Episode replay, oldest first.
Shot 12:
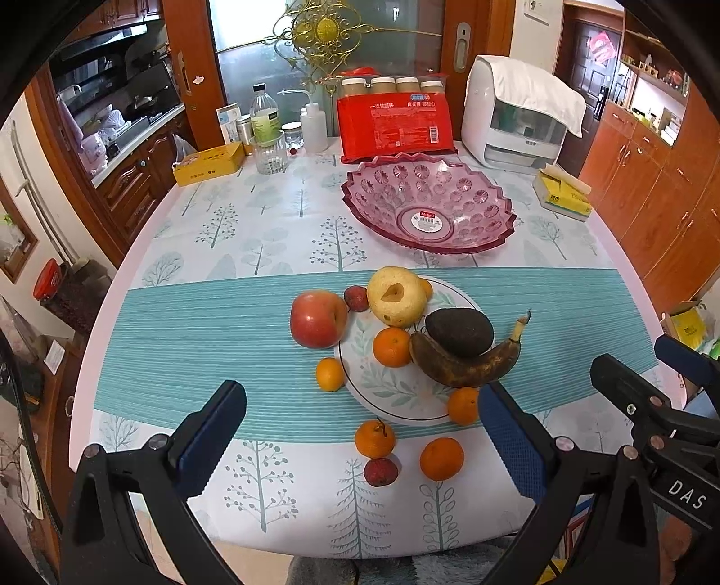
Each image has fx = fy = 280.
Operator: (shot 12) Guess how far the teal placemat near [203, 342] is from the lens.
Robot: 0.331m
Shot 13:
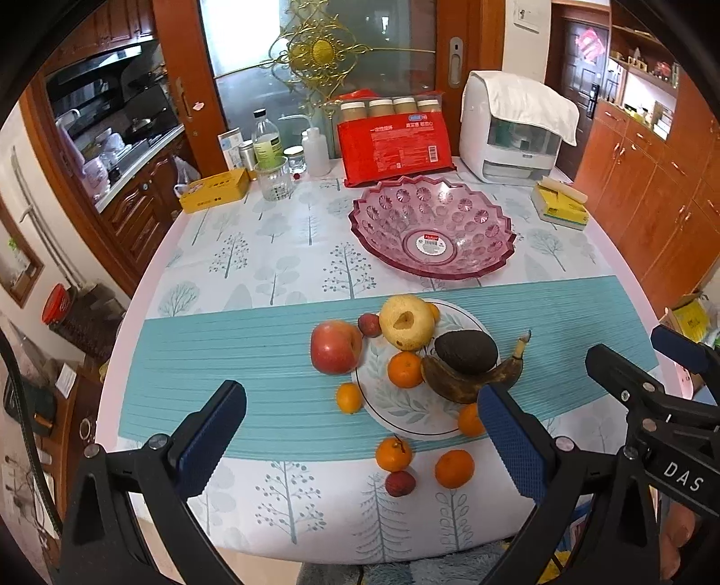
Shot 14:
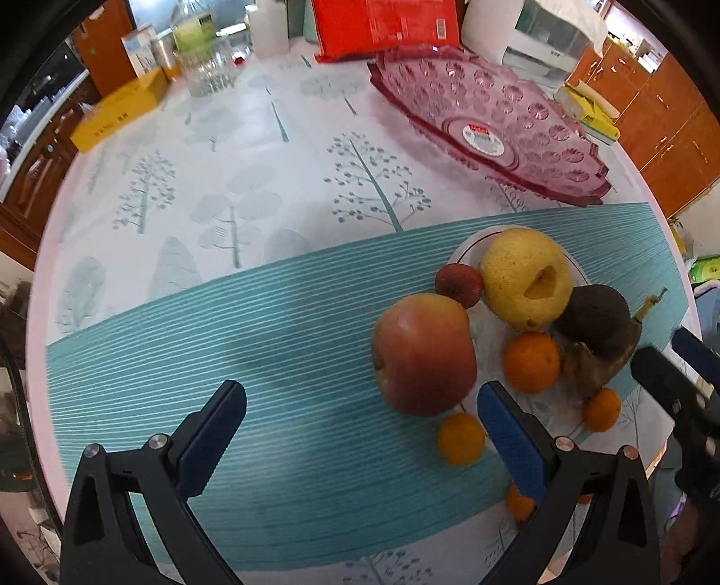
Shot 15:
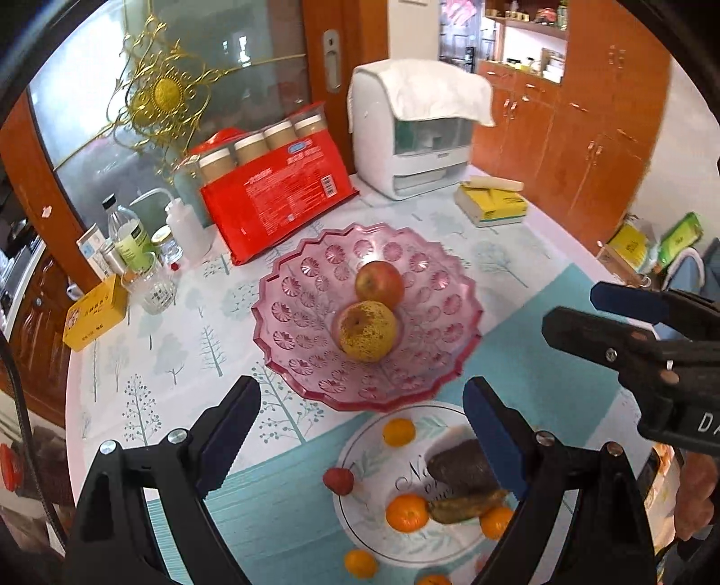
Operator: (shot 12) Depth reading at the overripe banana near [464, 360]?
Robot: 0.282m
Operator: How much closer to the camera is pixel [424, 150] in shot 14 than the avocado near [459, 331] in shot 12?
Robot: 0.047m
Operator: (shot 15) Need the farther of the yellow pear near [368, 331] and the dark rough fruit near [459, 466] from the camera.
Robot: the yellow pear
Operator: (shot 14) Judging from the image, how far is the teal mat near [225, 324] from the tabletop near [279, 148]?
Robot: 0.174m
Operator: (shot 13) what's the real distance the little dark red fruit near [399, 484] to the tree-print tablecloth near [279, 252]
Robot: 0.421m
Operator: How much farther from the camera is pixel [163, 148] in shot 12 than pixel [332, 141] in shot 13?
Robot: 0.536m
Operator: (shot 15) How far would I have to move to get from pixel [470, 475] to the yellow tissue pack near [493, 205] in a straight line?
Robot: 0.470m
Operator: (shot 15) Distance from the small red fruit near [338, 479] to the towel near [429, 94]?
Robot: 0.586m
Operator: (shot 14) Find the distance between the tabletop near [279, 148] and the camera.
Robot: 0.231m
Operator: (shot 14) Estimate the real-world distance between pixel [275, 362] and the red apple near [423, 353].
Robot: 0.101m
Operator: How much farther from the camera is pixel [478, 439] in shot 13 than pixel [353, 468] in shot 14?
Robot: 0.125m
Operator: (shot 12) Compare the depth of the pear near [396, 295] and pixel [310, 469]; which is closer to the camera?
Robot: pixel [310, 469]
